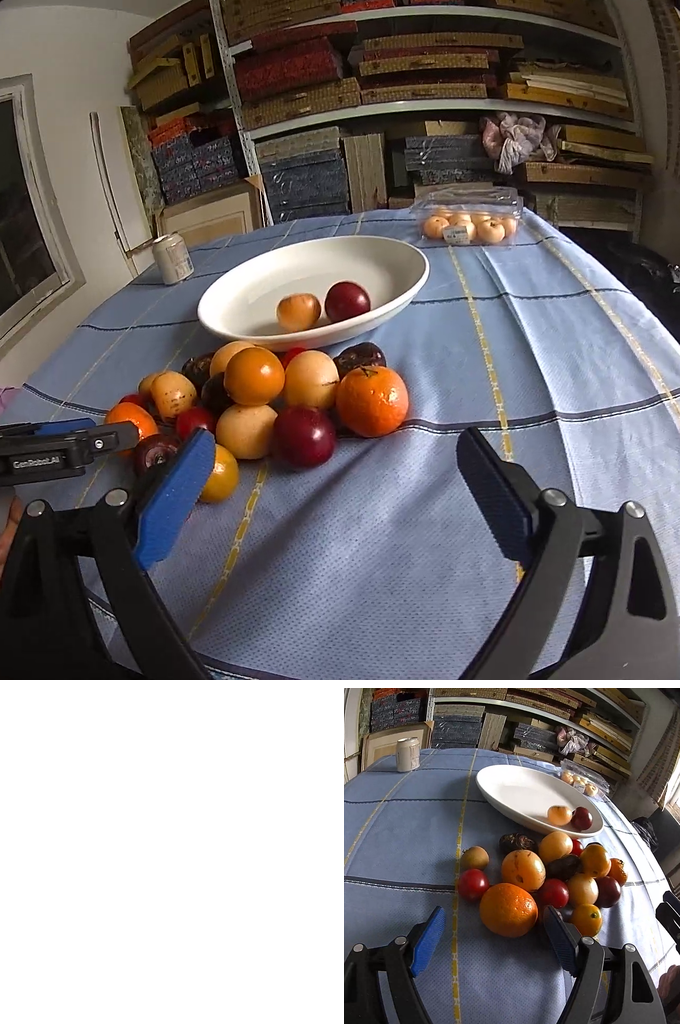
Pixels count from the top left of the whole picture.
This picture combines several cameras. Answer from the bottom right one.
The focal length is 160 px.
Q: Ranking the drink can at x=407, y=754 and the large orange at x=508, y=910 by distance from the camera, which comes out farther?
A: drink can
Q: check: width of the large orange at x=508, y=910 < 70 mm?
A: yes
